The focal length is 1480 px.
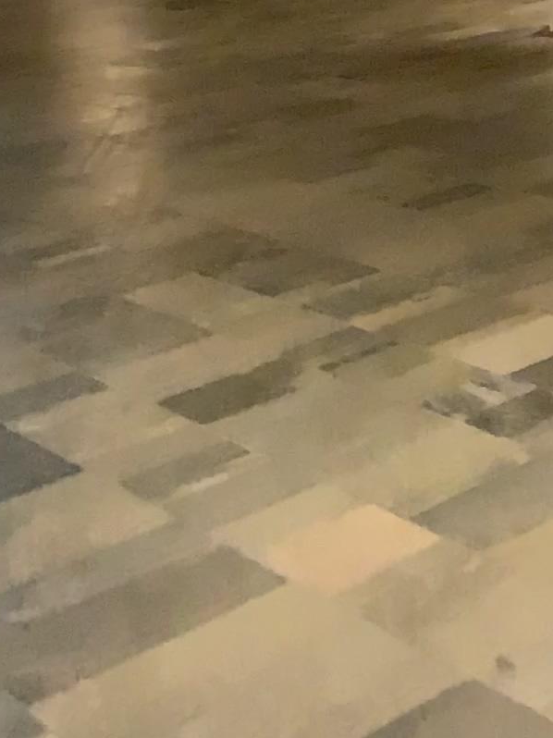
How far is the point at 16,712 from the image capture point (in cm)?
257

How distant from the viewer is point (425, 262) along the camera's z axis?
15.7 feet

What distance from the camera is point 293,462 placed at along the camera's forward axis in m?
3.43

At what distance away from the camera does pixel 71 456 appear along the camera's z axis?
352cm

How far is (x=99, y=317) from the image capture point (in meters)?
4.42

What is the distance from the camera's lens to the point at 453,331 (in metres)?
4.20
